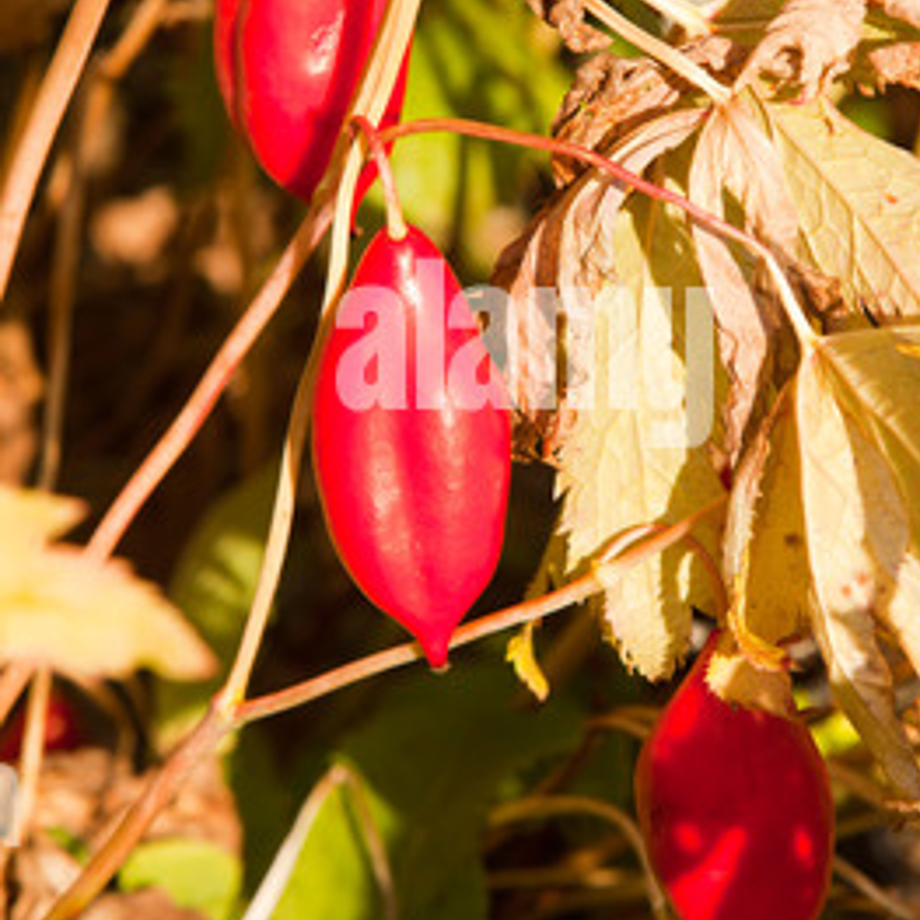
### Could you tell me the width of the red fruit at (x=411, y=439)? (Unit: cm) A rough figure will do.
Approximately 2 centimetres.

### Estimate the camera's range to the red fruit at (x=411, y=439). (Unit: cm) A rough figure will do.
Approximately 31 centimetres.

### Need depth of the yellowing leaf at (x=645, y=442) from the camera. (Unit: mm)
Approximately 355 millimetres.

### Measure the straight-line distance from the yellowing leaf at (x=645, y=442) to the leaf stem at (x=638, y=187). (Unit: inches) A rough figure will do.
Approximately 2 inches.

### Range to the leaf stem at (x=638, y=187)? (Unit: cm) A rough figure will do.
Approximately 32 centimetres.

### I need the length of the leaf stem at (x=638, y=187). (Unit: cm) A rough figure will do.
Approximately 5 centimetres.

